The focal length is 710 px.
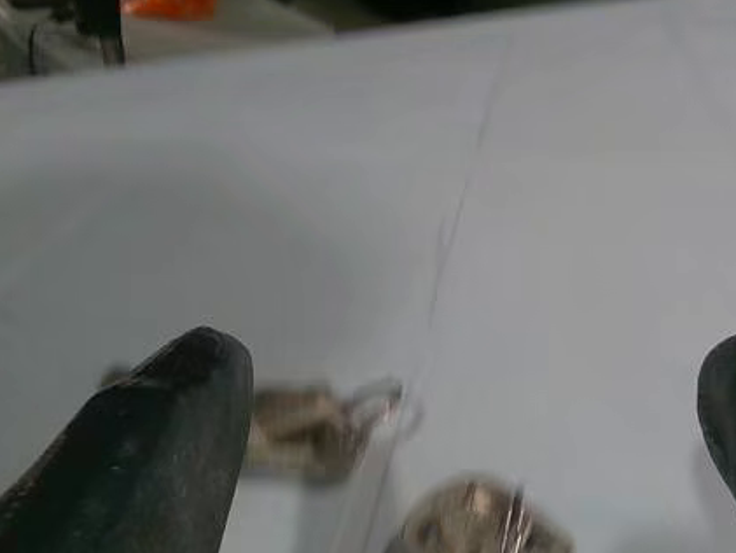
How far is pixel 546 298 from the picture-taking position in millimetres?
204

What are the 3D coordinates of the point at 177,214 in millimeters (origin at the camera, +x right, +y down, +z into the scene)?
(-63, -20, 243)

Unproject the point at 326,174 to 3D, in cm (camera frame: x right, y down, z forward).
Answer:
(-1.6, -3.8, 27.2)

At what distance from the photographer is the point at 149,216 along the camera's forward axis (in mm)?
241

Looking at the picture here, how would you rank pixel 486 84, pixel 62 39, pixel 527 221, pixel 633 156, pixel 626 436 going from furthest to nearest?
pixel 62 39, pixel 486 84, pixel 633 156, pixel 527 221, pixel 626 436

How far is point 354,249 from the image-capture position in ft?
0.743

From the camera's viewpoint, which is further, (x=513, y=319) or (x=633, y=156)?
(x=633, y=156)

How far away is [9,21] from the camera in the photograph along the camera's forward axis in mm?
1208

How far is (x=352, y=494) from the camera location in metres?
0.143

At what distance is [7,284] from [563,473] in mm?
160

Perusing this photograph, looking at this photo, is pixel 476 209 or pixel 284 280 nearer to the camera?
pixel 284 280

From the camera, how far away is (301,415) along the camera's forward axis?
0.510 ft

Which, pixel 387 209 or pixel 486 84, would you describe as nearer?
pixel 387 209

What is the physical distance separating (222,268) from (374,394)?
0.236 feet

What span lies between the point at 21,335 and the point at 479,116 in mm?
218

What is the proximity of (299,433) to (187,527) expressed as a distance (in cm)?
7.8

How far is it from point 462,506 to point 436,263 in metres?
0.097

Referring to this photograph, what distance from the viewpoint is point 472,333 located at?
0.190 meters

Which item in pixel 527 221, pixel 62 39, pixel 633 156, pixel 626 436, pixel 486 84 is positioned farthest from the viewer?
pixel 62 39

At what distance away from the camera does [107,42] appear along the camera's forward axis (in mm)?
998

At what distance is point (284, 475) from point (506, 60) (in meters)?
0.327

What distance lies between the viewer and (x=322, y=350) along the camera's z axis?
0.182 meters

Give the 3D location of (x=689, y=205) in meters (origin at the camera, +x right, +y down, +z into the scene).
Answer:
(0.120, -0.026, 0.258)
